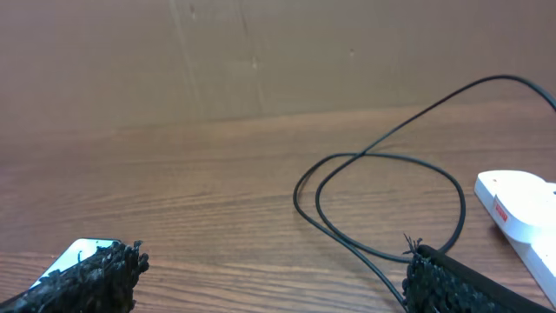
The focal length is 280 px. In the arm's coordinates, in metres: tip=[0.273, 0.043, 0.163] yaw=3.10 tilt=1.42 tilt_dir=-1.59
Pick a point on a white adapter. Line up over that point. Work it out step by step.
White adapter: pixel (516, 195)
Going straight down, the gripper lands: below the picture
Gap right in the picture ≈ 0.207 m
Gap up in the picture ≈ 0.139 m
Picture right, in the arm's axes = (cos(yaw), sin(yaw)) = (cos(3.10), sin(3.10)) = (-0.999, 0.042)
Picture up, in the arm's axes = (-sin(yaw), cos(yaw)) = (-0.042, -0.999)
Move = gap right × picture right + gap up × picture up = 0.207 × (-0.999, 0.042) + 0.139 × (-0.042, -0.999) = (-0.213, -0.130) m
New position = tip + move = (0.273, 0.043) + (-0.213, -0.130) = (0.060, -0.087) m
Distance to move = √((-0.213)² + (-0.130)²) = 0.250 m
Lined up already (within 0.02 m)? 0.250 ≥ 0.02, so no
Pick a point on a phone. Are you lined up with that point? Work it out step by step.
Phone: pixel (82, 249)
Going straight down, the gripper lands: below the picture
Gap right in the picture ≈ -0.274 m
Gap up in the picture ≈ 0.170 m
Picture right, in the arm's axes = (cos(yaw), sin(yaw)) = (cos(3.10), sin(3.10)) = (-0.999, 0.042)
Picture up, in the arm's axes = (-sin(yaw), cos(yaw)) = (-0.042, -0.999)
Move = gap right × picture right + gap up × picture up = -0.274 × (-0.999, 0.042) + 0.170 × (-0.042, -0.999) = (0.267, -0.181) m
New position = tip + move = (0.273, 0.043) + (0.267, -0.181) = (0.540, -0.138) m
Distance to move = √(0.267² + (-0.181)²) = 0.323 m
Lined up (within 0.02 m)? 0.323 ≥ 0.02, so no
